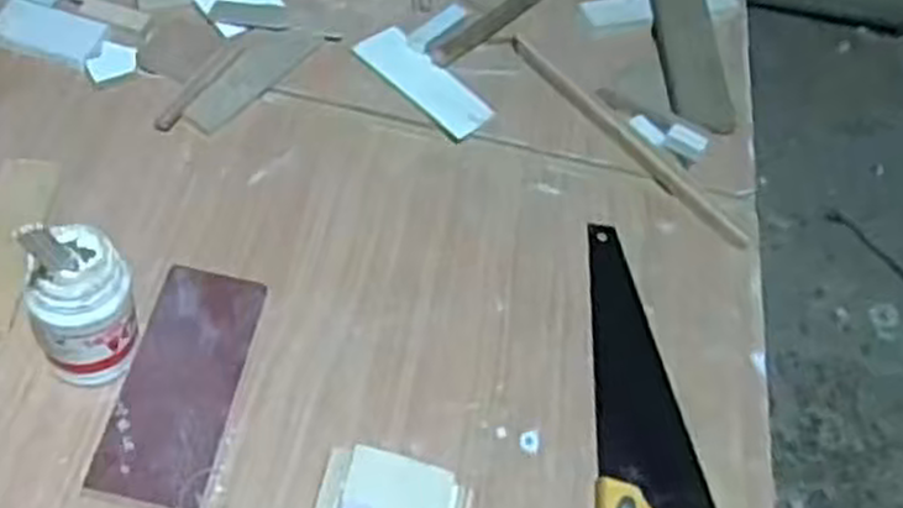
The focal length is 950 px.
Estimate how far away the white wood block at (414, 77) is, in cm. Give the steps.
Opposite edges: (369, 37), (478, 128)
Actual span ≈ 15.5 cm
Span in the image = √((478 - 369)² + (128 - 37)²) = 142 px
Depth = focal length · actual span / span in the image = 950 · 15.5 / 142 = 103.7 cm
